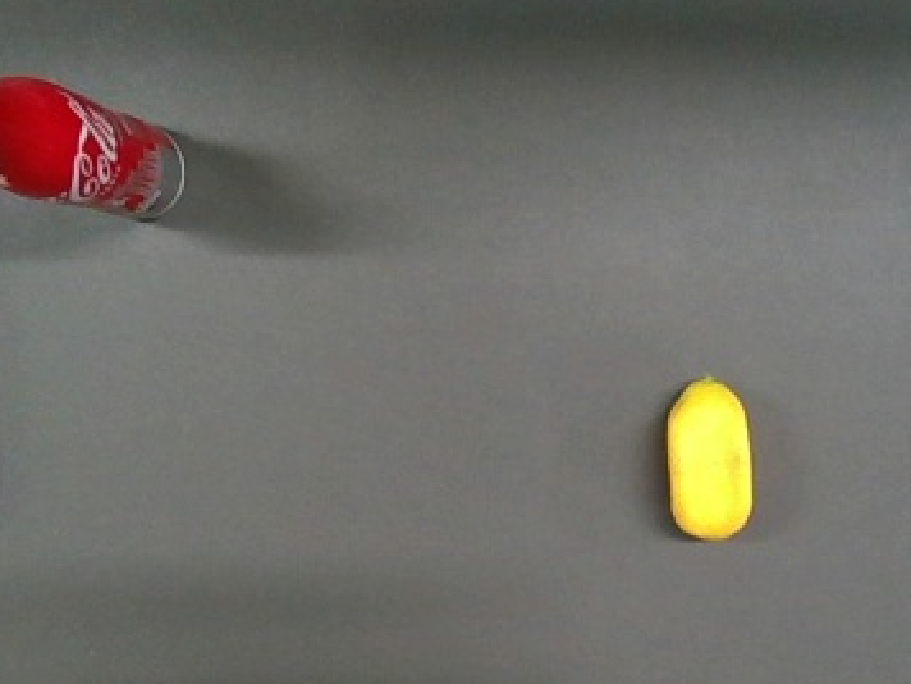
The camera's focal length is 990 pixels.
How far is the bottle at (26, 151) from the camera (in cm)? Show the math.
Actual size ≈ 5.2 cm
Edges: (10, 190), (55, 84)
Size in the image = √((55 − 10)² + (190 − 84)²) = 115 px
Depth = focal length × actual size ÷ size in the image = 990 × 5.2 ÷ 115 = 44.8 cm
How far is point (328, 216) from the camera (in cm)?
54.4
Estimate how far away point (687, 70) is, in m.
0.532
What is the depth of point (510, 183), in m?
0.541
